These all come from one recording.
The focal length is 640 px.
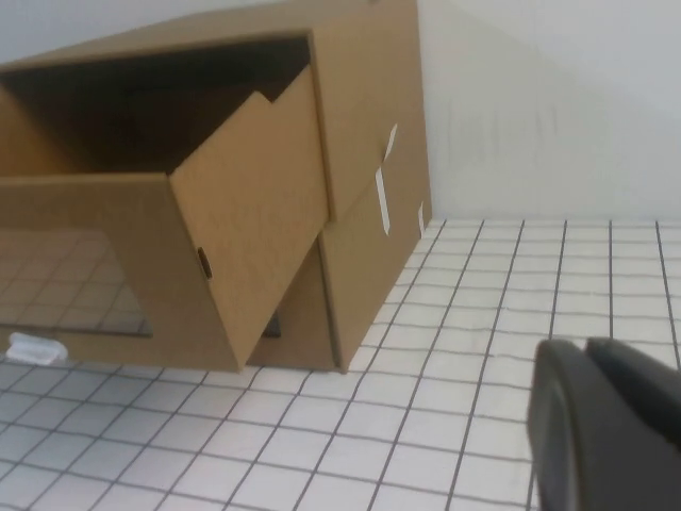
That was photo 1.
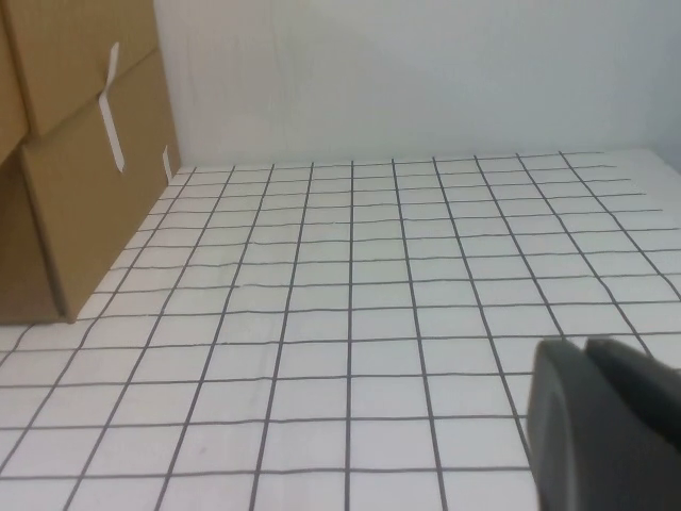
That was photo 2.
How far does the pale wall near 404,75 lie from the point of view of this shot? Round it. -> ~26 in.
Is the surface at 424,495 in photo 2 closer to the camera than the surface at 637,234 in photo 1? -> Yes.
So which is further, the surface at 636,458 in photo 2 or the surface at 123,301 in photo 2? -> The surface at 123,301 in photo 2.
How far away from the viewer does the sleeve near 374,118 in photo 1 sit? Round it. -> ~21 in.
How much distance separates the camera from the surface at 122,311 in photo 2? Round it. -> ~18 in.
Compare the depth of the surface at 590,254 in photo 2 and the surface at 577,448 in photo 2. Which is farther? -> The surface at 590,254 in photo 2.
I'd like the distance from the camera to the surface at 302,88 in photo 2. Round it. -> ~27 in.
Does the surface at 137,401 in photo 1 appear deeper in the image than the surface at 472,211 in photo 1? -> No.
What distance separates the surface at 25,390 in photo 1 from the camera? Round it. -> ~23 in.
